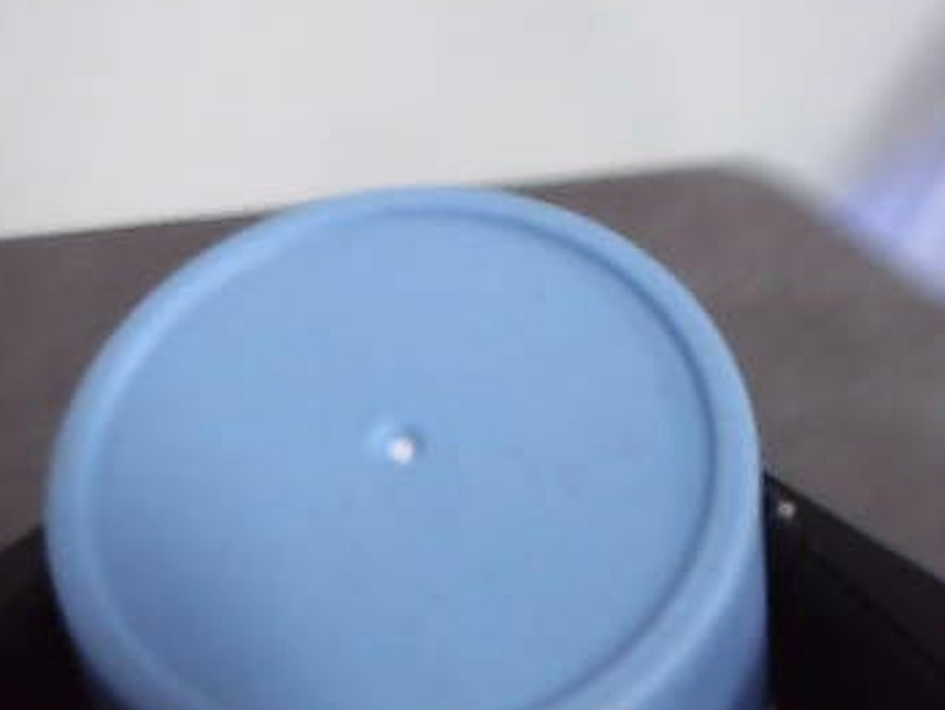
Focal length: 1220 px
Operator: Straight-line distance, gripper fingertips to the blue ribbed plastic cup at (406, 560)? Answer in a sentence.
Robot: The blue ribbed plastic cup at (406, 560) is located 1.8 inches from the end effector's fingertips.
